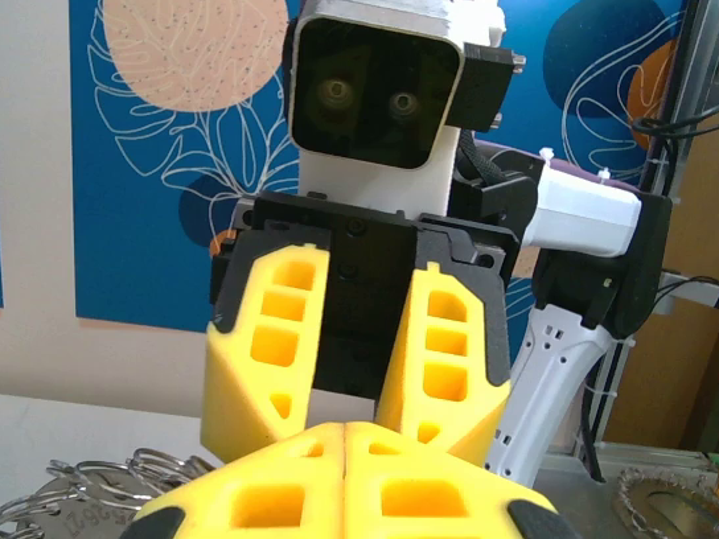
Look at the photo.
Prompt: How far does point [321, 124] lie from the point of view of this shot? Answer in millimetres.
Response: 146 millimetres, roughly.

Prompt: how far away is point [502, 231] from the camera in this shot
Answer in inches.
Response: Its depth is about 7.0 inches.

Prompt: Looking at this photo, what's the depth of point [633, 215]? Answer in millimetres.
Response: The camera is 423 millimetres from point [633, 215].

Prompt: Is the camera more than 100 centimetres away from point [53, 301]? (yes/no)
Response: No

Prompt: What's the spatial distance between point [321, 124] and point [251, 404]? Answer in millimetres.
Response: That's roughly 80 millimetres.

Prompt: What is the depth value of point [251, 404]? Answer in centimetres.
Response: That's 10.5 centimetres.

